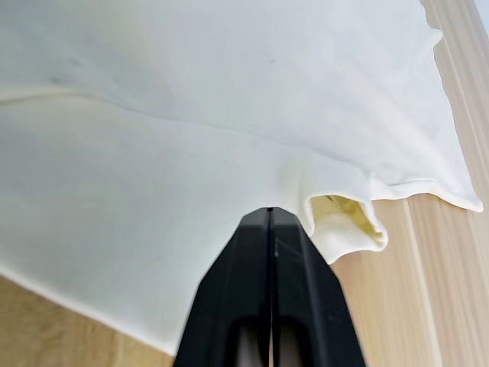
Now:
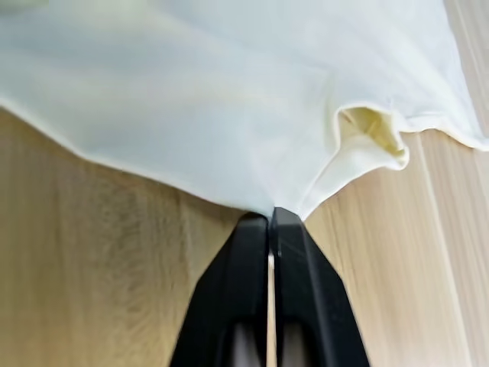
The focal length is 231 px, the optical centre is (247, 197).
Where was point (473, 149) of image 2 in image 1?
[466, 210]
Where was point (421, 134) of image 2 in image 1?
[408, 199]
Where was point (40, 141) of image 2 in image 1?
out of view
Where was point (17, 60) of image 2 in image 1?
out of view
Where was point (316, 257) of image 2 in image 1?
on the gripper
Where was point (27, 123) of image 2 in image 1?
out of view
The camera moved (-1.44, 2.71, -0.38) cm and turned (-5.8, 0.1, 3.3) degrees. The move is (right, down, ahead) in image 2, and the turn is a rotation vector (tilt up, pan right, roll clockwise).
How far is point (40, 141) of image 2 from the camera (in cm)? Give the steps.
Match in image 1: out of view, so can't triangulate
Depth ≈ 8.3 cm
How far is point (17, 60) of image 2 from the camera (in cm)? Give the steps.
Match in image 1: out of view, so can't triangulate
Depth ≈ 8.0 cm
